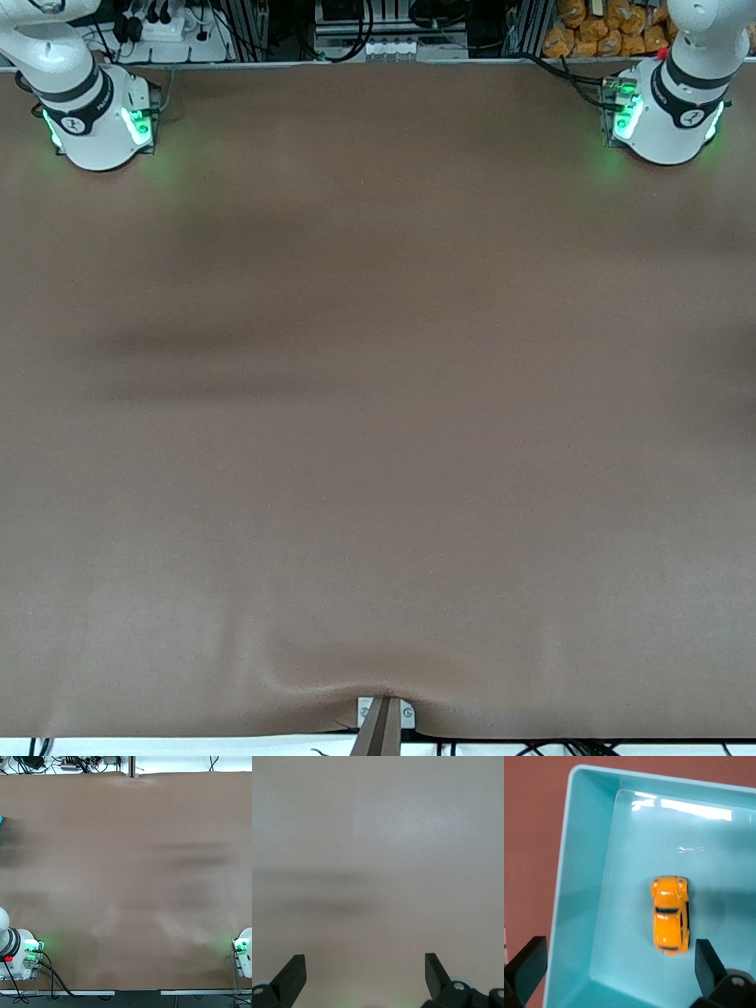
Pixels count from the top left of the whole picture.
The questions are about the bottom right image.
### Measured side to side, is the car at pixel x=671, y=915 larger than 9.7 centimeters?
No

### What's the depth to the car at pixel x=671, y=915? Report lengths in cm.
30.4

